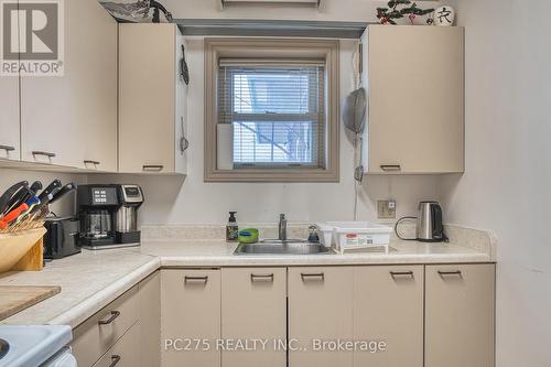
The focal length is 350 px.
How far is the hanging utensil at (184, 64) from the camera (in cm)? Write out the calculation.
Edges: (181, 45), (186, 85)
Real size parallel to the image plane ≈ 25.5 cm
Size in the image = √((186 - 181)² + (85 - 45)²) = 40 px
Depth = focal length · real size / size in the image = 350 · 25.5 / 40 = 223.1 cm
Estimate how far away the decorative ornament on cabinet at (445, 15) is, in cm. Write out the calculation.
Edges: (432, 15), (454, 15)
Real size parallel to the image plane ≈ 13.8 cm
Size in the image = 454 - 432 = 22 px
Depth = focal length · real size / size in the image = 350 · 13.8 / 22 = 219.5 cm
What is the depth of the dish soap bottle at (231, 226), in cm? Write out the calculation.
Edges: (232, 211), (232, 241)
Real size parallel to the image plane ≈ 19.7 cm
Size in the image = 241 - 211 = 30 px
Depth = focal length · real size / size in the image = 350 · 19.7 / 30 = 229.8 cm
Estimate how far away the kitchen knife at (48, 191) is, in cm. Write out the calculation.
Edges: (61, 181), (40, 202)
Real size parallel to the image plane ≈ 11.9 cm
Size in the image = √((61 - 40)² + (202 - 181)²) = 30 px
Depth = focal length · real size / size in the image = 350 · 11.9 / 30 = 138.8 cm
